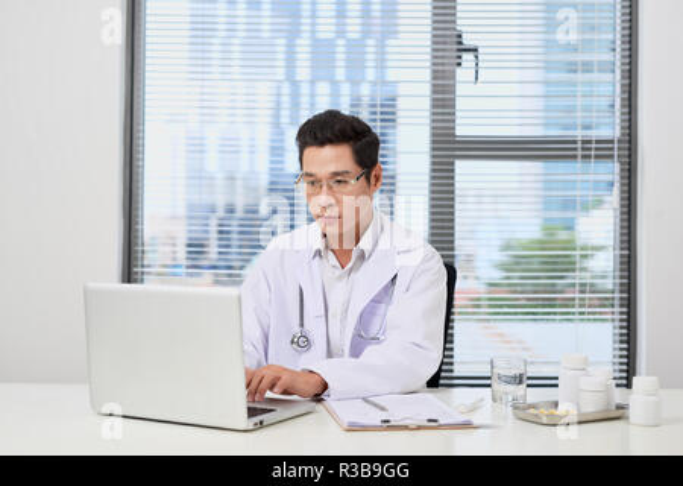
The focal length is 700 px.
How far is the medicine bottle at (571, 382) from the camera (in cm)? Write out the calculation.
Opposite edges: (576, 353), (564, 406)
Physical size ≈ 11.1 cm
Size in the image = √((576 - 564)² + (406 - 353)²) = 54 px
Depth = focal length × physical size / size in the image = 700 × 11.1 / 54 = 143.9 cm
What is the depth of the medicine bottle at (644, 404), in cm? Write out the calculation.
Opposite edges: (645, 375), (643, 426)
Physical size ≈ 9.4 cm
Size in the image = √((645 - 643)² + (426 - 375)²) = 51 px
Depth = focal length × physical size / size in the image = 700 × 9.4 / 51 = 129.0 cm
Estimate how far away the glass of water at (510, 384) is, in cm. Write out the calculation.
Opposite edges: (508, 356), (508, 407)
Physical size ≈ 10.9 cm
Size in the image = 407 - 356 = 51 px
Depth = focal length × physical size / size in the image = 700 × 10.9 / 51 = 149.6 cm
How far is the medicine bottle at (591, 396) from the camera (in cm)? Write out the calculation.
Opposite edges: (593, 375), (593, 412)
Physical size ≈ 7.0 cm
Size in the image = 412 - 375 = 37 px
Depth = focal length × physical size / size in the image = 700 × 7.0 / 37 = 132.4 cm
